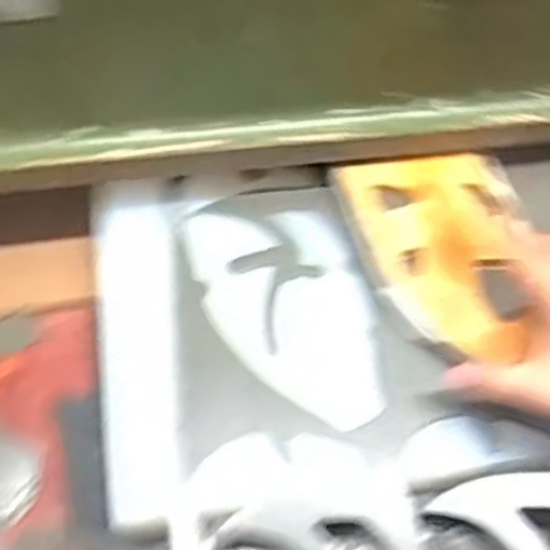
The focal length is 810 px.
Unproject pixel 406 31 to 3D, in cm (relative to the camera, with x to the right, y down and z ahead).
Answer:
(8.1, -15.0, 48.9)

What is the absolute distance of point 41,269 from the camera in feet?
1.84

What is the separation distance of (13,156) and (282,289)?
0.19 meters

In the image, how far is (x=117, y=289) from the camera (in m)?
0.54

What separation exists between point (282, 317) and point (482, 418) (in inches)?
5.37

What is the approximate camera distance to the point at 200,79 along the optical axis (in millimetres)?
488

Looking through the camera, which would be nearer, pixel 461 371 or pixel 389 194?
pixel 461 371

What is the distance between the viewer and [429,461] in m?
0.48

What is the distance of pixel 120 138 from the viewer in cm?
50.0

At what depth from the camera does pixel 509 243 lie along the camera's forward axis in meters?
0.52

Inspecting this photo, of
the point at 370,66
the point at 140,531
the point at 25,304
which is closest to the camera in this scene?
the point at 140,531

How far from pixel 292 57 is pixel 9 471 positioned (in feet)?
0.99

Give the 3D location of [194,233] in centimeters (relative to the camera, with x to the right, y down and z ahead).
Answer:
(-5.4, -2.9, 54.9)

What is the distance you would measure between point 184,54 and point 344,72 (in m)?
0.10

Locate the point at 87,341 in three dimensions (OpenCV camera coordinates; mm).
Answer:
(-122, 43, 533)

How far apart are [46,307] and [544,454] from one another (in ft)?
1.09

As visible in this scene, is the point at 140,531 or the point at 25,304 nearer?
the point at 140,531

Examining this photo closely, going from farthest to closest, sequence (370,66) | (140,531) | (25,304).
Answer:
(25,304)
(370,66)
(140,531)

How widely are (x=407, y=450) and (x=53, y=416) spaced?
0.22 metres

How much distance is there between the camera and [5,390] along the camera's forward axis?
520 mm

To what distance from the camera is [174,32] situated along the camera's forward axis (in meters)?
0.46

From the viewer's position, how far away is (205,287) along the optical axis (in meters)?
0.52

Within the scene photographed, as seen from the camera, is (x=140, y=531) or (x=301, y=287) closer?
(x=140, y=531)
